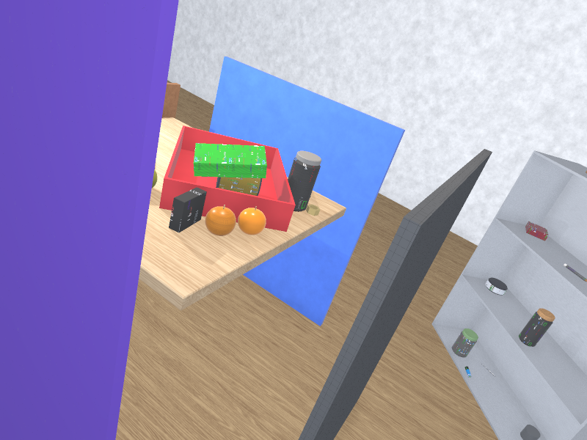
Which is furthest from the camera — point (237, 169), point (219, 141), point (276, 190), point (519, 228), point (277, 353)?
point (519, 228)

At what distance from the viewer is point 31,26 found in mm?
478

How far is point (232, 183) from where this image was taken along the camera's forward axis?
1020 mm

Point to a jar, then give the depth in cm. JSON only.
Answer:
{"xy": [303, 177], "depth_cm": 103.6}

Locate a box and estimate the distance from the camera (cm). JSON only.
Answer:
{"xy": [230, 160], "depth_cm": 97.0}

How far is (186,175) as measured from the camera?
107.8cm

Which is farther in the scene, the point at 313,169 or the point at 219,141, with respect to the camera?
the point at 219,141

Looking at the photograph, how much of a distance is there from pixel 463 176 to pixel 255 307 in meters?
1.18

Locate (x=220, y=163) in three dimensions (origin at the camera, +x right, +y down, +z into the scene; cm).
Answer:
(-17.5, -13.5, 95.7)

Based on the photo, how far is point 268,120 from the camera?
1.56m

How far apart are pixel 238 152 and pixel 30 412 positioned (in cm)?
71.0

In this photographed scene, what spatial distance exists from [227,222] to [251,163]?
0.651 feet

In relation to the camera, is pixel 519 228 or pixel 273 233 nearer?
pixel 273 233

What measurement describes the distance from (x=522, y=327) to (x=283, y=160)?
1.14m

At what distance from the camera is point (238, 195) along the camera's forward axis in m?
0.91

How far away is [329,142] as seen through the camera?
1.45m

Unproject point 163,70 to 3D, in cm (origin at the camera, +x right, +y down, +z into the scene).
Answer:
(-13.1, -15.1, 40.3)

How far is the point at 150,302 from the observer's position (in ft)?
5.00

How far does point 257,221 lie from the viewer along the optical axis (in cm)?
87.7
